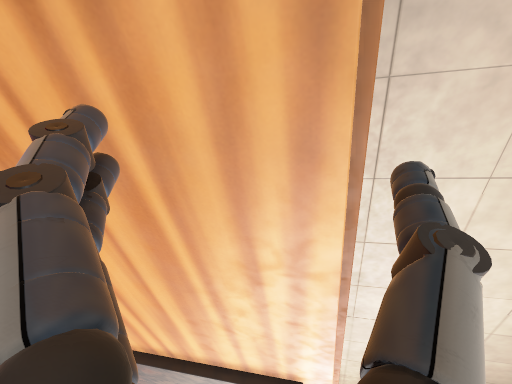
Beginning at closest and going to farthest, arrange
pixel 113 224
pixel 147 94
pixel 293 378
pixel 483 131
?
pixel 147 94 < pixel 113 224 < pixel 293 378 < pixel 483 131

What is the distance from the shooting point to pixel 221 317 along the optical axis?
358 mm

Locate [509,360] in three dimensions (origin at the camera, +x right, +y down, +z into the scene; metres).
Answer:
(1.925, 1.280, 2.001)

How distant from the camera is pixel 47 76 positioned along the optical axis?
17.0cm

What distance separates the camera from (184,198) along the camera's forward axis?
219 millimetres

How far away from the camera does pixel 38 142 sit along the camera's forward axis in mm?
82

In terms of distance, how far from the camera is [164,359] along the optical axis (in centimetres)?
53.3

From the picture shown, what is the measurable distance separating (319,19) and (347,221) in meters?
0.20

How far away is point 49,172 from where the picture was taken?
6.9cm

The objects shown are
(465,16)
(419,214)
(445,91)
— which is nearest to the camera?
(419,214)

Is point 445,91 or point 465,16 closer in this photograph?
point 465,16

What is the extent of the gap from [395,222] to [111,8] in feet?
0.56

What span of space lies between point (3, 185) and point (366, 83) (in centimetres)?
19.9

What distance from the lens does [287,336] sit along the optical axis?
1.164ft

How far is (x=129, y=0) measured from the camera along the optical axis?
132 mm

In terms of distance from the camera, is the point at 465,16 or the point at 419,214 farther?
the point at 465,16

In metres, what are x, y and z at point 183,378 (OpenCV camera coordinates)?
(-0.148, 0.380, 0.537)

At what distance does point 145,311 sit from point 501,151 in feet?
4.34

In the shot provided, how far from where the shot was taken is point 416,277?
6.9 cm

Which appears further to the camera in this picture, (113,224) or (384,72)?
(384,72)

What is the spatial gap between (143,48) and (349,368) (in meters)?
3.38

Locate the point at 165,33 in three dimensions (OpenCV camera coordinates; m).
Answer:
(-0.048, -0.083, 0.139)

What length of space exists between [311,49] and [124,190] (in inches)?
7.27
